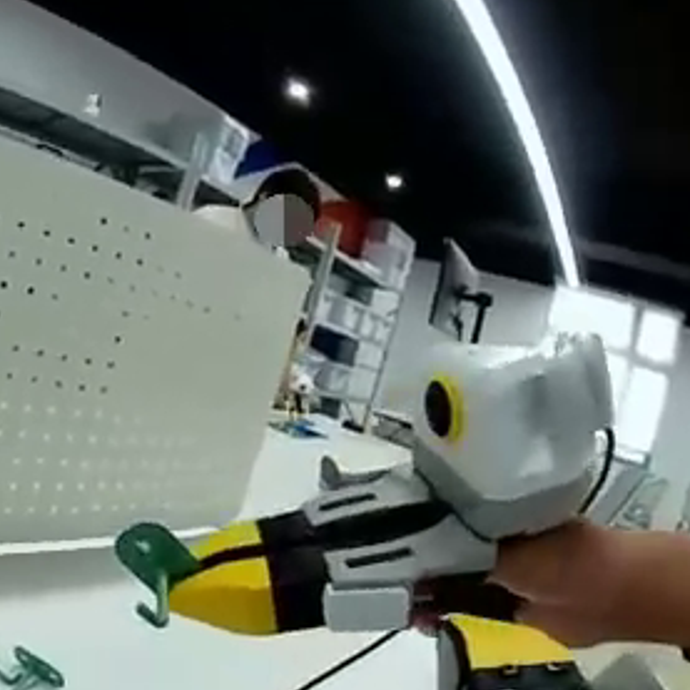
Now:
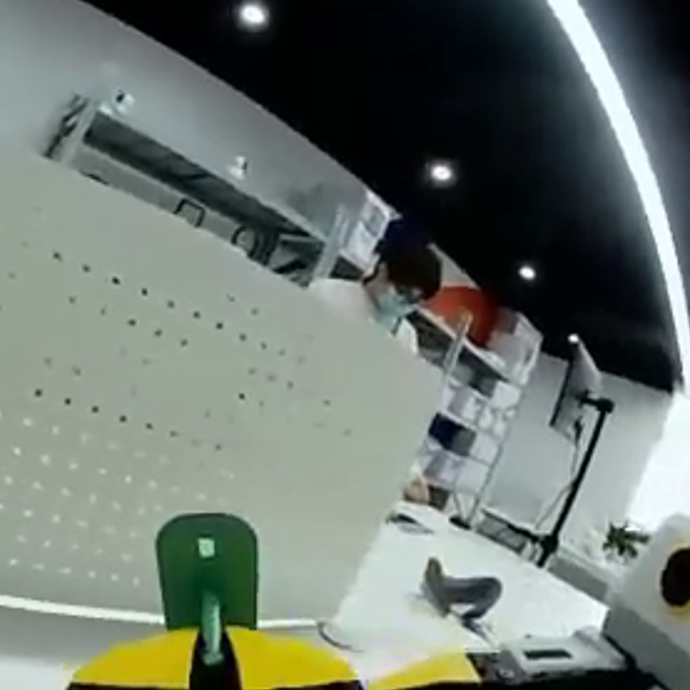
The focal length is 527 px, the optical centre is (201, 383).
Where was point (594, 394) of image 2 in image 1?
[470, 290]
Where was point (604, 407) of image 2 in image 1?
[482, 301]
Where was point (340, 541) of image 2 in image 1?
[227, 446]
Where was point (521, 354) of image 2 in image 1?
[396, 261]
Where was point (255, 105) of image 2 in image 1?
[107, 43]
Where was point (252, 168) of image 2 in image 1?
[107, 104]
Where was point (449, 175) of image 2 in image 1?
[307, 93]
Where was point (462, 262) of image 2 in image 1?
[326, 177]
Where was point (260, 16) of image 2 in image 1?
out of view
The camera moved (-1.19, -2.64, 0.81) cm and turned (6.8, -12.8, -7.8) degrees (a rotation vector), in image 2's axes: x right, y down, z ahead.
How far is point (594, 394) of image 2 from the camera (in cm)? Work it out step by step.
Same point in image 1: (470, 290)
Lens distortion: too large to triangulate
Depth ≈ 184.1 cm
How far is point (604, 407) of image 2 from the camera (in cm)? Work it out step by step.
Same point in image 1: (482, 301)
Lens distortion: too large to triangulate
Depth ≈ 169.4 cm
